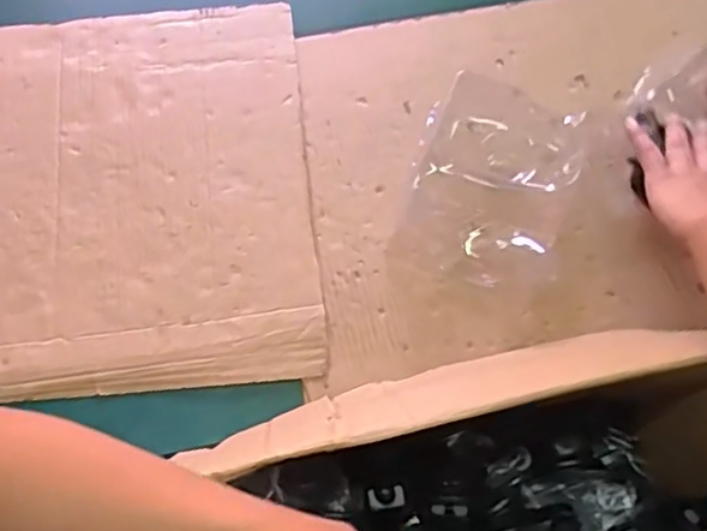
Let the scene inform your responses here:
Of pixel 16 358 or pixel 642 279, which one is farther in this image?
pixel 642 279

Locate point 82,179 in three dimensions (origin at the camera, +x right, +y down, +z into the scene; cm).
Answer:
(-24.9, -7.9, 63.3)

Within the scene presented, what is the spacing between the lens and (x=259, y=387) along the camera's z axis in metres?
0.603

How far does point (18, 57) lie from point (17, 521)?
1.634ft

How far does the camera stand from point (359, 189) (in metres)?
0.663

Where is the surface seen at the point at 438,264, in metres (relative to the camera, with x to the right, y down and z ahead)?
(0.072, -0.001, 0.640)

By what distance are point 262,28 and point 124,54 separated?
0.137m

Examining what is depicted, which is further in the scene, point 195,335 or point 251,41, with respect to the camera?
point 251,41

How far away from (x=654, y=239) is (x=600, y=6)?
9.32 inches

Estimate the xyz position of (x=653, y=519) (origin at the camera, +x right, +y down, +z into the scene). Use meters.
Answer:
(0.234, 0.200, 0.602)

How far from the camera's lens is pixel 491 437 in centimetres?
64.5

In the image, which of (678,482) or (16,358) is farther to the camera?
(678,482)

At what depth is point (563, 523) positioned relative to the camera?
0.588m

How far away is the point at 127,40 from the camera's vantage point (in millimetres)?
679

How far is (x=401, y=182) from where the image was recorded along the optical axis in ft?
2.167

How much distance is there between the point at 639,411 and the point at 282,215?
1.133 ft

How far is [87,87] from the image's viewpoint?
660 millimetres

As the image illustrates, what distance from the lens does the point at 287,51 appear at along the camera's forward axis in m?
0.686

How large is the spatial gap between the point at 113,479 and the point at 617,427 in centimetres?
47.2

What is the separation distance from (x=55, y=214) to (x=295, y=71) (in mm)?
262

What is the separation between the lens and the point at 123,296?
0.607 m
